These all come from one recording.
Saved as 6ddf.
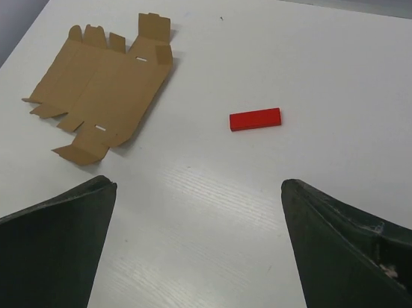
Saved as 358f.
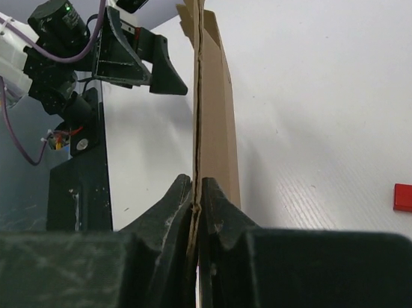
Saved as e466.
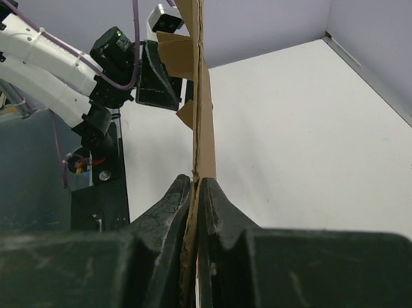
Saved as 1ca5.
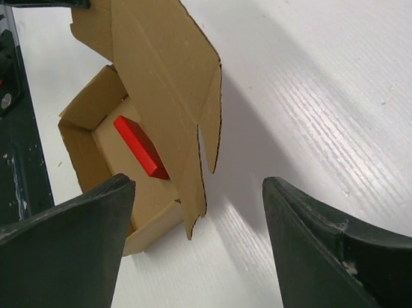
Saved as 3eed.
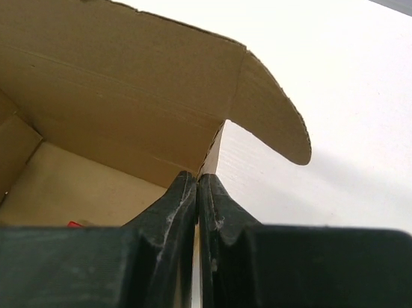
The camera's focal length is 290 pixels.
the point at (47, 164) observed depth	26cm.
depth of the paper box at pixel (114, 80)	15cm.
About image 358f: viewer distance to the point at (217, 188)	12cm.
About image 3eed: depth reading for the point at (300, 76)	31cm.
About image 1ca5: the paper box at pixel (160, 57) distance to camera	19cm.
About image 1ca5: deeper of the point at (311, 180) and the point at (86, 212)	The point at (311, 180).
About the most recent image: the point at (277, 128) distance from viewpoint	13cm.
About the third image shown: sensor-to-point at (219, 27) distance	90cm.
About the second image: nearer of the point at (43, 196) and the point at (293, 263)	The point at (293, 263).
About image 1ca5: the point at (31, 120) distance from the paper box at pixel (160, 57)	37cm.
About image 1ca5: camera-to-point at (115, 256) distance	12cm.
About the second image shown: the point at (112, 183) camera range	52cm.
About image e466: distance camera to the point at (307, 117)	76cm.
